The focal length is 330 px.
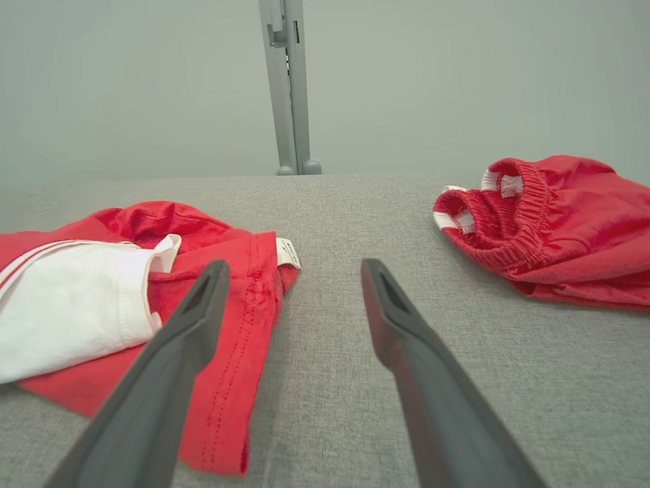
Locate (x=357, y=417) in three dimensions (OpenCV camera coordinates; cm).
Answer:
(1.5, 8.4, 16.5)

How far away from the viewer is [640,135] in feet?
2.228

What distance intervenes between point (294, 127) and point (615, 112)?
1.943 feet

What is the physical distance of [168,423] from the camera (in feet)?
0.193

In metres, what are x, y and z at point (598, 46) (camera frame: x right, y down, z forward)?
(0.456, -0.330, 0.587)

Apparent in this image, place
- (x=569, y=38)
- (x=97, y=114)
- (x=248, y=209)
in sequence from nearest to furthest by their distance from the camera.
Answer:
(x=248, y=209)
(x=569, y=38)
(x=97, y=114)

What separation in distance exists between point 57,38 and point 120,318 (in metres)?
0.686

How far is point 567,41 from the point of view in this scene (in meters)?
0.582

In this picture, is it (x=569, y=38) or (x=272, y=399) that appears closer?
(x=272, y=399)

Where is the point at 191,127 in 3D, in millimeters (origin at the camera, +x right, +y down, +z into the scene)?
(-272, -237, 646)

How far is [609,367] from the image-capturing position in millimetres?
189

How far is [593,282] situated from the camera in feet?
0.695

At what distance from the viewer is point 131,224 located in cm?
24.8

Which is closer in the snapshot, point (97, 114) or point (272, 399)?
point (272, 399)

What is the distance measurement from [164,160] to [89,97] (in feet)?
0.611

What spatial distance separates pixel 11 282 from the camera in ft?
0.555

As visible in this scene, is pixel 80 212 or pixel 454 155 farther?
pixel 454 155

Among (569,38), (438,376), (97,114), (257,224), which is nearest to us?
(438,376)

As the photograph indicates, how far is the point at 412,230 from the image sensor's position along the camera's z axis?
0.283m

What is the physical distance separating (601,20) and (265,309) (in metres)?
0.733

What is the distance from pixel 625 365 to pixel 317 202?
24.0 centimetres

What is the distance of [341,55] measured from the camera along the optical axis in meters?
0.589

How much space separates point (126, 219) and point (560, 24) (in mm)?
711
